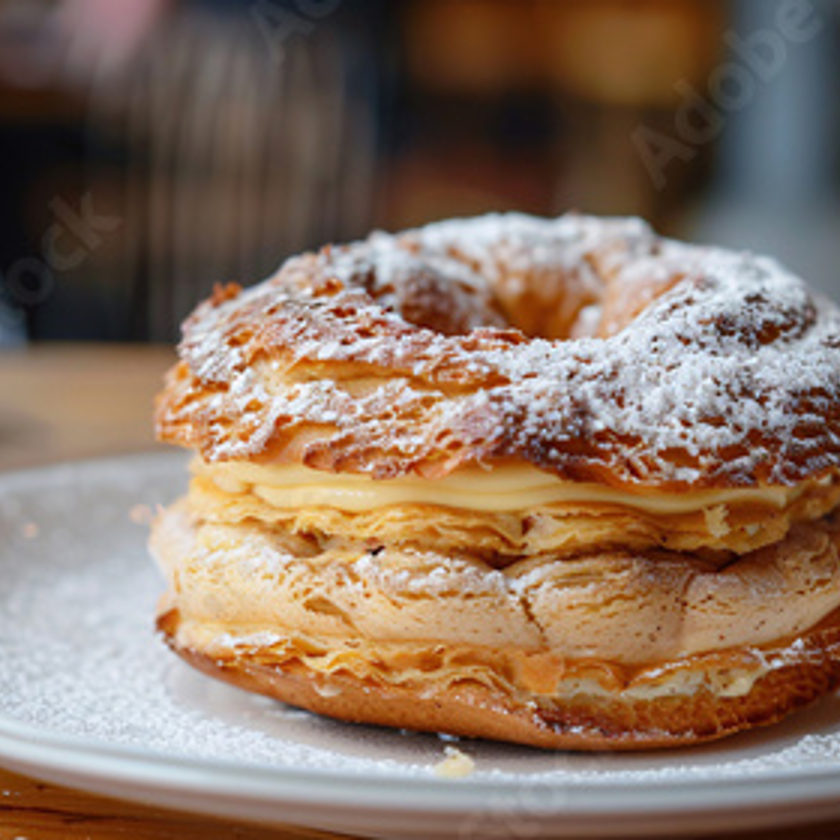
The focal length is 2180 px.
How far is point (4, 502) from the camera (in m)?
0.390
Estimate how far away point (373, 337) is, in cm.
29.5
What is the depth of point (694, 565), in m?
0.293
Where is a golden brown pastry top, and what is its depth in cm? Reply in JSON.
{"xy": [529, 361], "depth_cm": 28.8}
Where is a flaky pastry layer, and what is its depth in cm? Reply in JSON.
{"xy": [520, 589], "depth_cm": 28.7}
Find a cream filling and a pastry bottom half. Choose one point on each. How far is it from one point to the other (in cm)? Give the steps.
Cream filling: pixel (463, 487), depth ~ 28.9 cm
Pastry bottom half: pixel (526, 631), depth ~ 28.7 cm
Difference in the image plane ~ 2.1 cm
Depth difference = 28.9 - 28.7 = 0.2 cm
Straight-line distance = sqrt(difference in the image plane**2 + depth difference**2) = sqrt(2.1**2 + 0.2**2) = 2.1 cm
